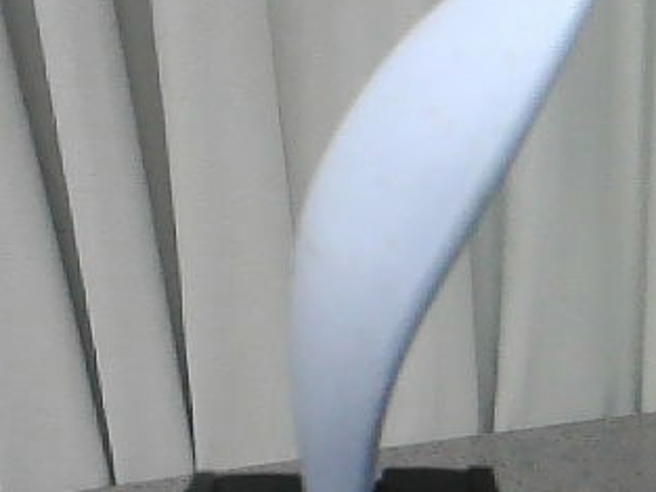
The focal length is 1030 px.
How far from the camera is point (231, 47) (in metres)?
0.69

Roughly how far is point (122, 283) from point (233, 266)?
0.256ft

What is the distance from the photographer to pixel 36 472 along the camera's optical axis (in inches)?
29.64

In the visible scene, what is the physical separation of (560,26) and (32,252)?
0.66 meters

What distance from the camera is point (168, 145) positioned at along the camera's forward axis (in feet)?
2.29

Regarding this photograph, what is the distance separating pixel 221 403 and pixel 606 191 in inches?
13.13

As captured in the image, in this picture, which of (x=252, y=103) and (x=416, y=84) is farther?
(x=252, y=103)

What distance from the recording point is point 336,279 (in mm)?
90

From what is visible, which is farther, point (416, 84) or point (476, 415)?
point (476, 415)

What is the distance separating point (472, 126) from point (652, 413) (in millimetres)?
798

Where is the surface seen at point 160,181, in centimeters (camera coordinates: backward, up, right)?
(-71.9, 4.5, -11.6)

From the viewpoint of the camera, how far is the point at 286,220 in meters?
0.73

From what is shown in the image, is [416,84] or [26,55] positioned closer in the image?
[416,84]

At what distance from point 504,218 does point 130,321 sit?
28.4 centimetres

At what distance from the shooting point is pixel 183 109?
694 mm

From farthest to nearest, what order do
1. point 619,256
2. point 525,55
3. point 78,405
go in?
point 619,256, point 78,405, point 525,55

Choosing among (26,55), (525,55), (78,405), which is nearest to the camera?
(525,55)

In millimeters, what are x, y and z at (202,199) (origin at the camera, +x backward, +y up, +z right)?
(-716, 32, -87)

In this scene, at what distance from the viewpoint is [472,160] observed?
0.279 ft

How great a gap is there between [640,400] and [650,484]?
0.12m

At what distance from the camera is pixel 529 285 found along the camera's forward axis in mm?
778

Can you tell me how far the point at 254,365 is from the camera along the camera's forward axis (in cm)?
76.3

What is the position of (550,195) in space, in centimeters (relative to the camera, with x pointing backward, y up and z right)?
(-76.3, 3.7, 16.4)
